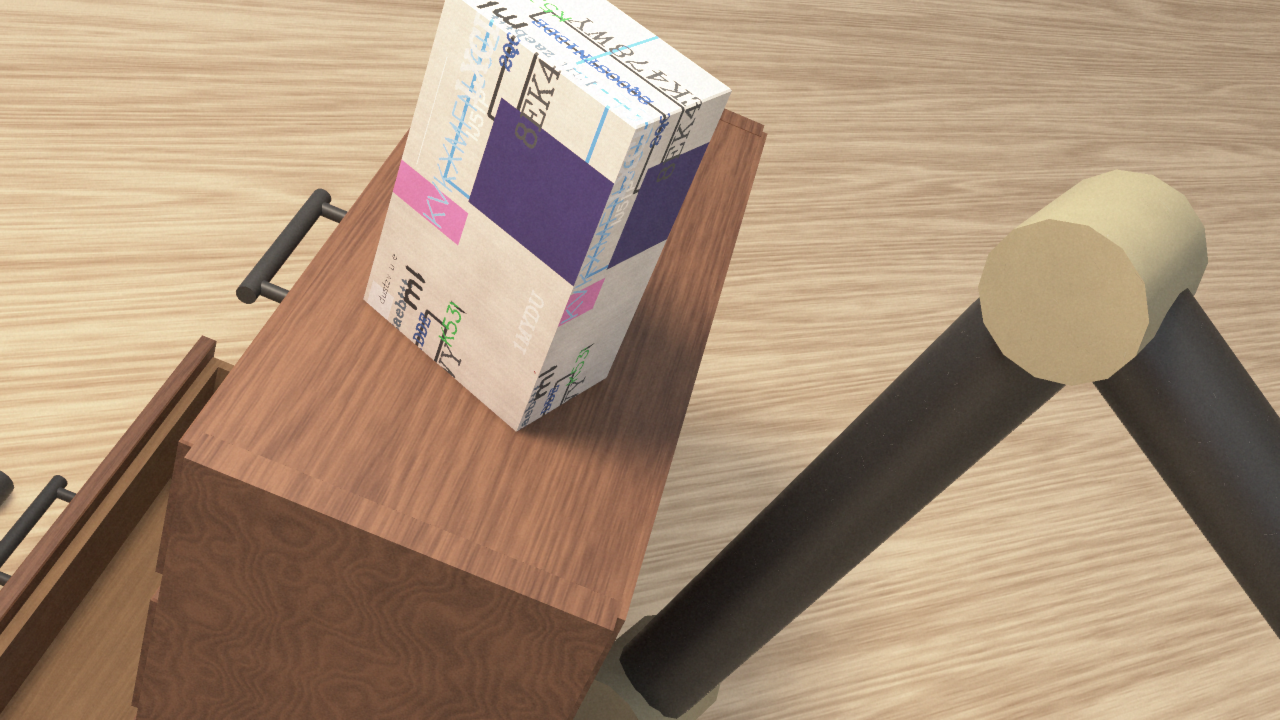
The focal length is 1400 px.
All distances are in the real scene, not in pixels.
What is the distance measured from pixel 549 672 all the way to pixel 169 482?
1.928 ft

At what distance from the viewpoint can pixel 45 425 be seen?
108.9 centimetres

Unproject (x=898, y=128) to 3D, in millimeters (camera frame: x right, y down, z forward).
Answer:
(361, -323, 1957)

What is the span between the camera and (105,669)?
0.934m

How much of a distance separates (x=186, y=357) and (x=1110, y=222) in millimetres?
716

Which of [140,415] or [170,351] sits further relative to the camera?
[170,351]

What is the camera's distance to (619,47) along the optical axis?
21.83 inches

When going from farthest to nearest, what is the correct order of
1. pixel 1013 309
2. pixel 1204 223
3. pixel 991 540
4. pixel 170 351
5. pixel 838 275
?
pixel 1204 223
pixel 838 275
pixel 991 540
pixel 170 351
pixel 1013 309

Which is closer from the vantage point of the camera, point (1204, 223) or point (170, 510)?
point (170, 510)

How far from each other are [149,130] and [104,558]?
1.874ft

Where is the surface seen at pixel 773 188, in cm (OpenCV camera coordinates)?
(16.4, -21.1, 172.2)

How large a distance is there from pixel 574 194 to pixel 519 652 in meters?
0.186

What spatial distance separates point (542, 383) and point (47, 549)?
0.451 metres

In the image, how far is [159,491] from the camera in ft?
3.450

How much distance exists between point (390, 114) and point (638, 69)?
106.5cm

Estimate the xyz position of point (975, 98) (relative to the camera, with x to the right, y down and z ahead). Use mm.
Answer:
(507, -395, 2117)

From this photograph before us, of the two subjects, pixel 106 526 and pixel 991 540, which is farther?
pixel 991 540

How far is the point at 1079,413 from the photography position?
5.192 feet

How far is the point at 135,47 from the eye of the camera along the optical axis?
1.495m

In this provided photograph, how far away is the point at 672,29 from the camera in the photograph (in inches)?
76.72

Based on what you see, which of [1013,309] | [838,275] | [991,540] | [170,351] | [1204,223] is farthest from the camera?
[1204,223]

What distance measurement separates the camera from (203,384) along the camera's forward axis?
3.459ft

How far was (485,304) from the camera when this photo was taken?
23.47 inches
